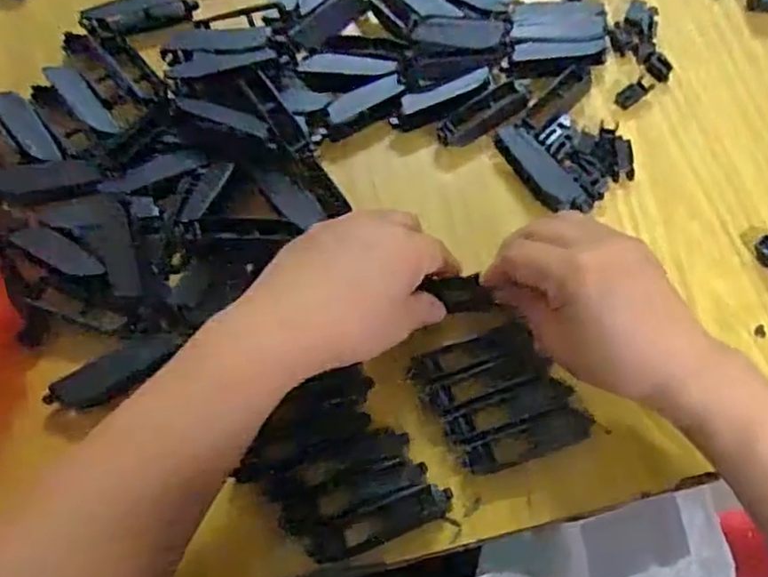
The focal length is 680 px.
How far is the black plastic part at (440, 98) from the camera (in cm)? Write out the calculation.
Endpoints: (388, 120), (492, 84)
Actual span: about 7.1 cm
Apparent span = sqrt((492 - 388)^2 + (120 - 84)^2) = 110 px
Distance from the camera = focal length * actual span / apparent span = 680 * 7.1 / 110 = 43.9 cm
